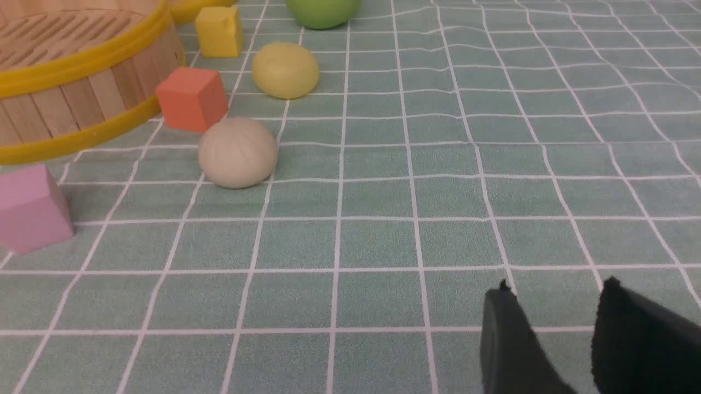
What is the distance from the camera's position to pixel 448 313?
26.2 cm

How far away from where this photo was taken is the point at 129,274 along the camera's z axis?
29.4 cm

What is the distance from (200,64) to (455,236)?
0.320 metres

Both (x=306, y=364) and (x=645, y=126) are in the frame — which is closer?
(x=306, y=364)

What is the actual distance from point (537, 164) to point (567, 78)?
136mm

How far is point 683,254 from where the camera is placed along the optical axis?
11.37 inches

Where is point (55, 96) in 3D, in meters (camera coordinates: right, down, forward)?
(-0.215, -0.077, 0.351)

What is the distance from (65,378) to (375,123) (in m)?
0.266

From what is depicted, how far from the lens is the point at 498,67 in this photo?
45.7 centimetres

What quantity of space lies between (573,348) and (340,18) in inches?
15.87

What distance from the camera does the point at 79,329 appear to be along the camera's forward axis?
0.268 metres

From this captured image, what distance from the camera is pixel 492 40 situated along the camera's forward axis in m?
0.494

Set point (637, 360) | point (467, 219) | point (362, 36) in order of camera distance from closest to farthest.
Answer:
point (637, 360), point (467, 219), point (362, 36)

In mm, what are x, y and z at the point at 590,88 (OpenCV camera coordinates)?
(197, -102, 430)

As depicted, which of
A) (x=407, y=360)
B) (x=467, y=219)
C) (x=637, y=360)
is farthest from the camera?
(x=467, y=219)

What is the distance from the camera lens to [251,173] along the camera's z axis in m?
0.330

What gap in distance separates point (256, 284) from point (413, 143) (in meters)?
0.164

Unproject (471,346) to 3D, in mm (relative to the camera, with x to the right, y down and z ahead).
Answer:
(55, 70, 247)

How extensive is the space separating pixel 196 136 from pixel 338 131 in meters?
0.113

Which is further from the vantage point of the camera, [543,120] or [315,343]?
[543,120]

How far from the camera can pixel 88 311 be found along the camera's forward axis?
10.90 inches

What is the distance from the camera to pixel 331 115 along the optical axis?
409mm

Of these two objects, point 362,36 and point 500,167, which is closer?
point 500,167
